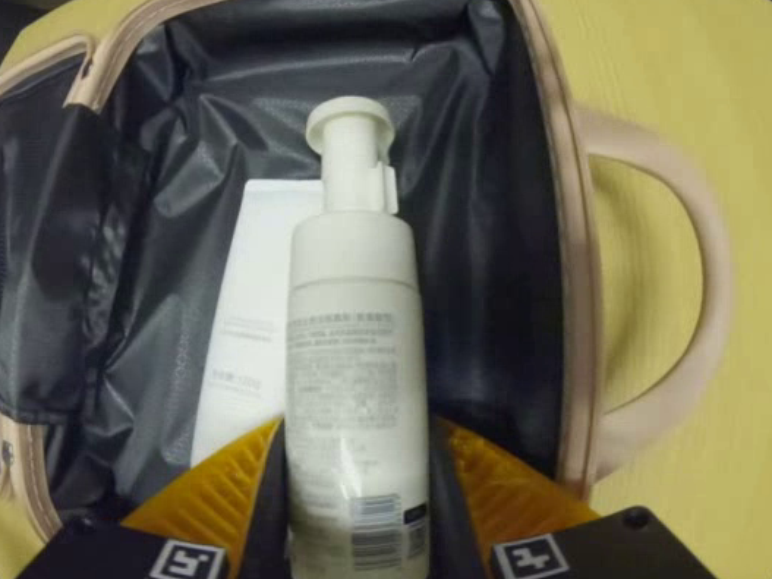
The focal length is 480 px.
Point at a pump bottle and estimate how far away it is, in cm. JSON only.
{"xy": [355, 359], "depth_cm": 12.7}
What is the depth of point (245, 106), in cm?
28.5
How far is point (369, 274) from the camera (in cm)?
13.7
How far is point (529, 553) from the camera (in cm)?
7.0
